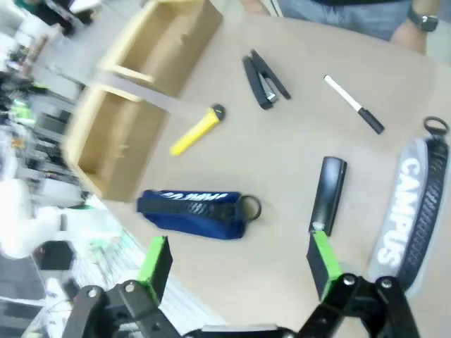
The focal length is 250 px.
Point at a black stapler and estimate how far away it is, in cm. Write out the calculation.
Position in the image: (258, 70)
Opposite edges: (251, 88), (273, 72)
Apparent size = sqrt((273 - 251)**2 + (88 - 72)**2) = 27 px
Real size ~ 4.9 cm
Depth = focal length * real size / apparent size = 250 * 4.9 / 27 = 45.4 cm
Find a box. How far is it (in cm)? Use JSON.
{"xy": [156, 53], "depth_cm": 65.3}
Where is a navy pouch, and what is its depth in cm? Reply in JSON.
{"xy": [213, 215], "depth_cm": 37.0}
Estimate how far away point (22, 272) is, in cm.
255.8
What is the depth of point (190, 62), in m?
0.542
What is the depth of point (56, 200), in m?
2.103
